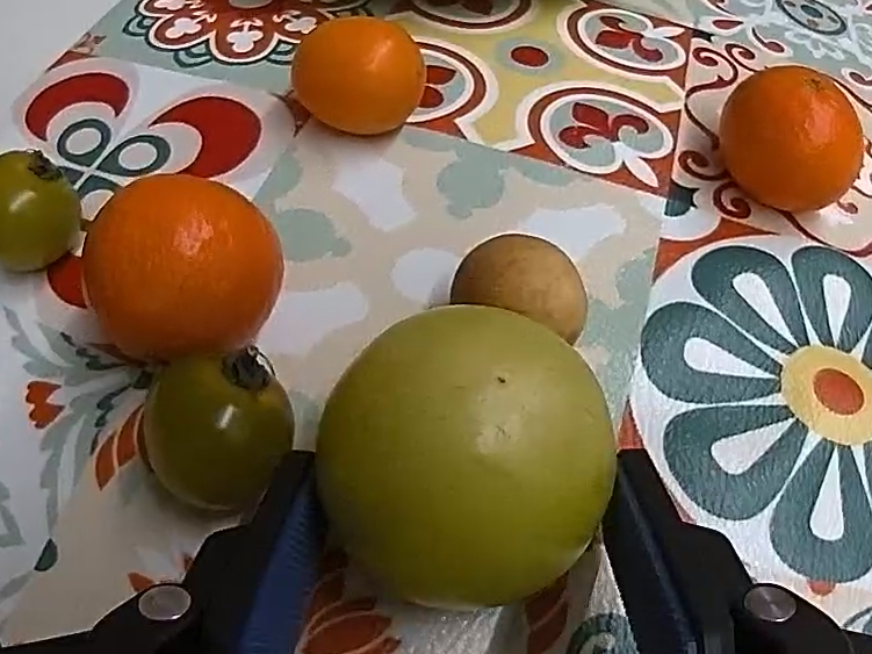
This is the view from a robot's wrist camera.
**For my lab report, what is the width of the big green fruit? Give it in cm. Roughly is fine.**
4 cm

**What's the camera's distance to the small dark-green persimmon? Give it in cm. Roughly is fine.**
11 cm

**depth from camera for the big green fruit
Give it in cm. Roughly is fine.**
9 cm

